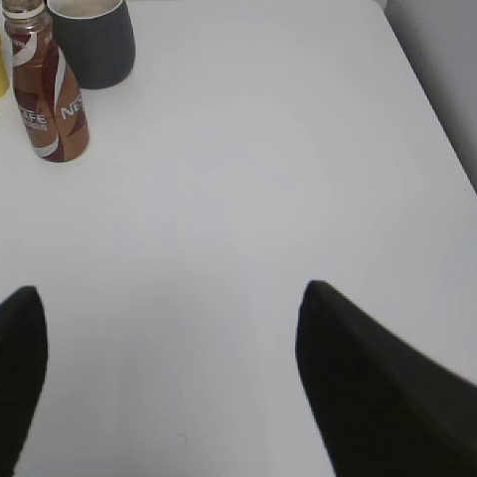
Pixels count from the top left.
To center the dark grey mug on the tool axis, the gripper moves 7.0 cm to the left and 3.8 cm up.
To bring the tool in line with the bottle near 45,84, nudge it left.
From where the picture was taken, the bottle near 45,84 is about 39.8 cm away.
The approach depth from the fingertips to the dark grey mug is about 41.0 cm.
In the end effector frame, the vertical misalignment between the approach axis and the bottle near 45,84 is 0.9 cm up.
